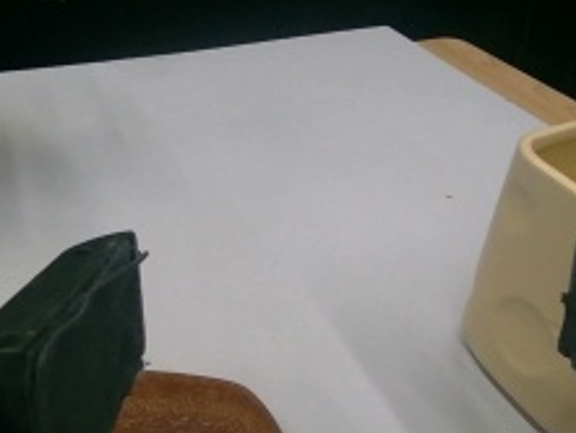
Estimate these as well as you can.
1. Work out how far the point at [181, 251] is from the point at [379, 110].
Options: 15 cm | 33 cm | 23 cm | 10 cm
23 cm
2. I'm trying to figure out if the point at [405, 400] or the point at [308, 225] is closer to the camera. Which?
Options: the point at [308, 225] | the point at [405, 400]
the point at [405, 400]
3. the point at [488, 251] vs the point at [379, 110], which is further away
Options: the point at [379, 110] | the point at [488, 251]
the point at [379, 110]
4. How far are the point at [405, 400] and the point at [488, 251] from each other?
Options: 42 cm | 23 cm | 7 cm | 13 cm
7 cm
5. which is nearer, the point at [181, 251] or the point at [535, 241]
Options: the point at [535, 241] | the point at [181, 251]
the point at [535, 241]
6. Depth reading at the point at [493, 332]?
Options: 41 cm | 24 cm | 126 cm | 72 cm
24 cm
7. What's the 3D distance the point at [493, 332] to the point at [308, 225]?
Options: 14 cm | 7 cm
14 cm
